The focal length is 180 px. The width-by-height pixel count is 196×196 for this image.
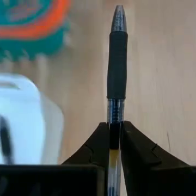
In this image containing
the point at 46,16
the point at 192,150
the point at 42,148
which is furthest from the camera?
the point at 42,148

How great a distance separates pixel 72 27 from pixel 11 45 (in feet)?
0.299

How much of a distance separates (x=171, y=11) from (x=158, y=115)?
0.465 ft

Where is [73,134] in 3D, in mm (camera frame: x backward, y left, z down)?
(-219, 31, 46)

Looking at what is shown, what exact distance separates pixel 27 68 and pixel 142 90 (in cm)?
16.3

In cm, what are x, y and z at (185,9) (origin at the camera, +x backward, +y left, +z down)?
(-23.3, -11.7, -11.8)

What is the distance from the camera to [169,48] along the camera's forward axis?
22.4cm

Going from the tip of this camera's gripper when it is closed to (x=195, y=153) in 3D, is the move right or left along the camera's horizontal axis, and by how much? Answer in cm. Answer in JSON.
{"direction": "right", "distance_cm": 9.8}

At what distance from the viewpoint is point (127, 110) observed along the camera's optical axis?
215 millimetres

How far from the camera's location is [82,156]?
0.207 ft

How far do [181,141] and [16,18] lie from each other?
21.1 cm

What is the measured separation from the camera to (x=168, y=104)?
209 mm

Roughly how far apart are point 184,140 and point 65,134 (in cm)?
14.0

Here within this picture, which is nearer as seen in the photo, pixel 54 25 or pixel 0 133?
pixel 54 25

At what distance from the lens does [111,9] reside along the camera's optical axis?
251mm

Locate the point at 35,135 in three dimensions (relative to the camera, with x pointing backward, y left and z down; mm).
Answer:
(-225, 81, 48)

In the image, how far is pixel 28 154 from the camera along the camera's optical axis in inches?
8.68

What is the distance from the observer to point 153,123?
0.207 meters

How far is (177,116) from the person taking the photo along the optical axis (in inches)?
8.04

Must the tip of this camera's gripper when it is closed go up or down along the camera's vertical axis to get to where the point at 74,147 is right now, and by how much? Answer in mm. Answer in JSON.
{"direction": "down", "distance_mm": 41}

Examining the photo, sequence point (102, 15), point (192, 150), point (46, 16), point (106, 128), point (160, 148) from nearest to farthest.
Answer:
point (160, 148) → point (106, 128) → point (46, 16) → point (192, 150) → point (102, 15)

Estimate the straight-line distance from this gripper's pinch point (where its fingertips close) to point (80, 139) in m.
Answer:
0.116

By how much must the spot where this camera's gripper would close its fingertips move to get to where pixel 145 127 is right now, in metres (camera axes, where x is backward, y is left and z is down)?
(-0.098, -0.045, 0.015)

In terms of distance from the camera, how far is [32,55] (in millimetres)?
249

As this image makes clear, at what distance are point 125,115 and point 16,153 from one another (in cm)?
14.7

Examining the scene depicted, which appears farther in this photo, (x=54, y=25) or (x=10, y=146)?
(x=10, y=146)

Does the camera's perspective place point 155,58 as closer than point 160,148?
No
